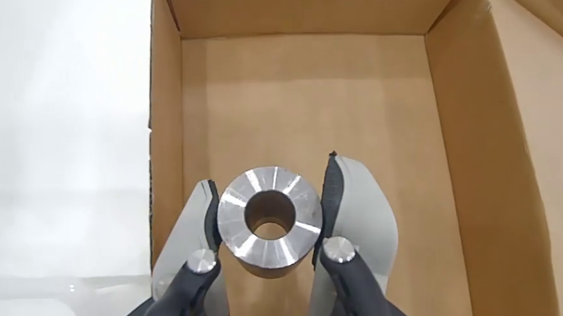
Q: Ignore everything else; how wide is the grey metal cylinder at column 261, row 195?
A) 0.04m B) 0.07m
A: A
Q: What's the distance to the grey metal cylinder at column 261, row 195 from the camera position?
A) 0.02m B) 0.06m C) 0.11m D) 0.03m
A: C
